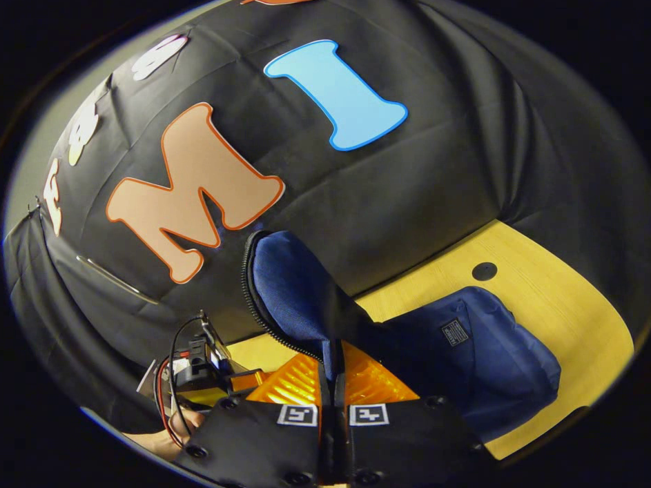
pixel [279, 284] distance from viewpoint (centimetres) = 11.7
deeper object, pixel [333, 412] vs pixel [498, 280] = pixel [498, 280]
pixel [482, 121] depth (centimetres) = 31.8
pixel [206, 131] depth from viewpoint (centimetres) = 32.5
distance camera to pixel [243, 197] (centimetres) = 39.4
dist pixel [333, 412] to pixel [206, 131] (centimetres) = 47.3
